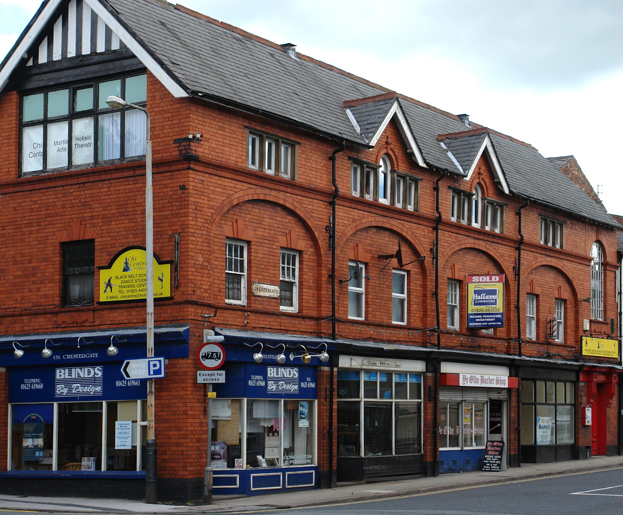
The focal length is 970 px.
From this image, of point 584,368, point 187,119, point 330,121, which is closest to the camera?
point 187,119

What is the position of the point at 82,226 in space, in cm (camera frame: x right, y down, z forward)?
(-575, -77, 2417)

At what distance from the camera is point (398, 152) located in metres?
29.5

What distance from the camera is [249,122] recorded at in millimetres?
24512

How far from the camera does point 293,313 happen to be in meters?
25.5

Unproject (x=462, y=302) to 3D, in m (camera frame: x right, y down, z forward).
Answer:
(5.07, 1.51, 32.56)

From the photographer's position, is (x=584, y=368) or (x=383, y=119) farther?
(x=584, y=368)

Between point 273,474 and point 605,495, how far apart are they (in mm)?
7887

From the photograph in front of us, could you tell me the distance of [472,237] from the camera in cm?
3293

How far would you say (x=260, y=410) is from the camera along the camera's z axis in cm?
2418

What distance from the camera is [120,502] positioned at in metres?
22.0

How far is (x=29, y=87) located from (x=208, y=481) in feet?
37.2

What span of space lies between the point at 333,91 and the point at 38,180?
33.5ft

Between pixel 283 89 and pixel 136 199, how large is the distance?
613 cm

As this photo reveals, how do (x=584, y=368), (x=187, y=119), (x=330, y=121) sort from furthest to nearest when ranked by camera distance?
(x=584, y=368) → (x=330, y=121) → (x=187, y=119)

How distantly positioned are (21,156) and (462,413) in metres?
16.4

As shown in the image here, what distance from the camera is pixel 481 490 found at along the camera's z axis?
25.5 metres

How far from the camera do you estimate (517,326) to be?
116ft

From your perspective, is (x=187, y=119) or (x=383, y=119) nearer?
(x=187, y=119)

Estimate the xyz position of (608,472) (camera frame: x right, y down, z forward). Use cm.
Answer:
(991, 714, 3270)

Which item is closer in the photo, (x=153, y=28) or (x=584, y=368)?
(x=153, y=28)

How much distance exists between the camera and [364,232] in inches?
1113

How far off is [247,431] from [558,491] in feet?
25.9
